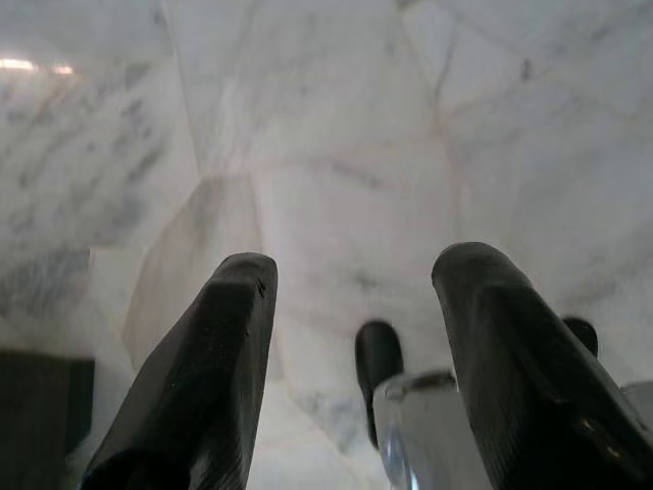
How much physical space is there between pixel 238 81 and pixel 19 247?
45.8 cm

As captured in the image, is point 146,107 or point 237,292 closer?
point 237,292

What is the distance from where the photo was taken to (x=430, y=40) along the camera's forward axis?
663 mm

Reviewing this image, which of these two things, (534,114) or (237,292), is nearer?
(237,292)

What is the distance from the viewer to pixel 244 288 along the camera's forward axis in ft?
0.242

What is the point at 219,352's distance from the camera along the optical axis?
6.1 cm

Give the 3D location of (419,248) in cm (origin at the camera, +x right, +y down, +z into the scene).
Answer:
(14.3, 0.7, 64.8)

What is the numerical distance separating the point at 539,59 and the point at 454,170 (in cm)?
22.3

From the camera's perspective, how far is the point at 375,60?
66.6cm

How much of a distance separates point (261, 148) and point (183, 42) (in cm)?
22.9

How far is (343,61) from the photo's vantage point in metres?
0.670

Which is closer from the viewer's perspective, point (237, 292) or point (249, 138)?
point (237, 292)

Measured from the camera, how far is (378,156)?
2.158 feet

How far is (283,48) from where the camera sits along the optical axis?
67.8cm

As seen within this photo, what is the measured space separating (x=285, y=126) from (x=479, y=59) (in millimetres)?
327

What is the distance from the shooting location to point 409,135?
0.657 meters

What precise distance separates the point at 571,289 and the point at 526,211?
0.136 m

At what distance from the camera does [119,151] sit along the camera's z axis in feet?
2.259

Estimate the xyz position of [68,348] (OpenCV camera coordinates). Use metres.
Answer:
(-0.427, 0.173, 0.681)

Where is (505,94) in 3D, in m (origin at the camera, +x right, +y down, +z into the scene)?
(0.280, -0.236, 0.653)

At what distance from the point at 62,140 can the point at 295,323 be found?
1.637 feet
